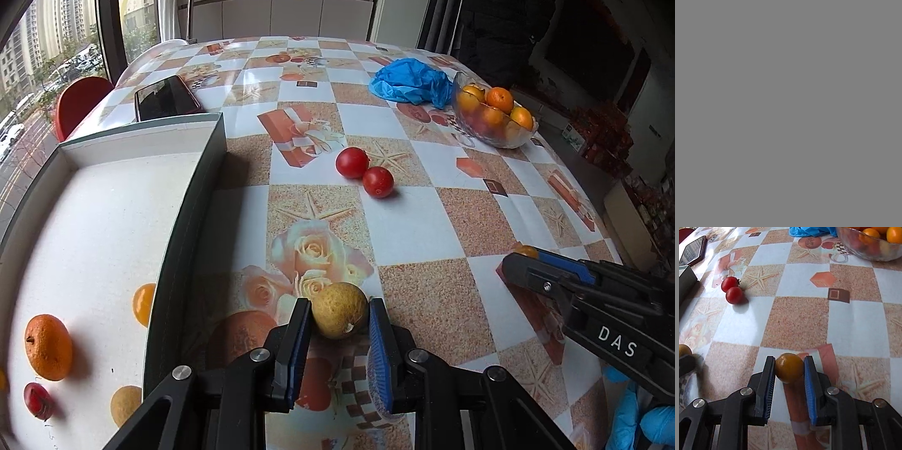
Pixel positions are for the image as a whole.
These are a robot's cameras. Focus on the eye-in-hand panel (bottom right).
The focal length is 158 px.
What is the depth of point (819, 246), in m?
0.239
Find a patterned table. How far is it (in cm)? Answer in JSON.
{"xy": [800, 320], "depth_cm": 16.4}
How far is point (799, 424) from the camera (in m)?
0.109
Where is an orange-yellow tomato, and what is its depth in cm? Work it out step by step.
Pixel: (789, 367)
Edges: (789, 352), (789, 383)
Size in the image = 383 - 352 = 31 px
Actual size ~ 2.3 cm
Depth = focal length * actual size / size in the image = 158 * 2.3 / 31 = 11.7 cm
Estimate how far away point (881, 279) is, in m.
0.178
